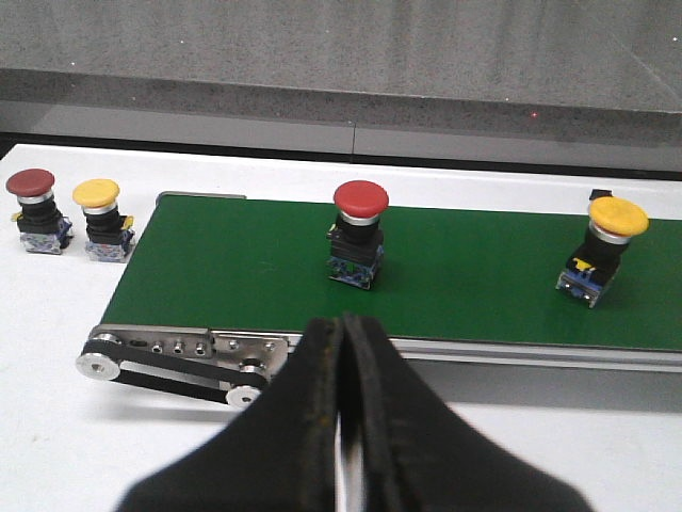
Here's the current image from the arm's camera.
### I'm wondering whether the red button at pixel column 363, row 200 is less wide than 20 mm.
Nope

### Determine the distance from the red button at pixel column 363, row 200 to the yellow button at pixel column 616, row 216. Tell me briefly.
Around 168 mm, point to point.

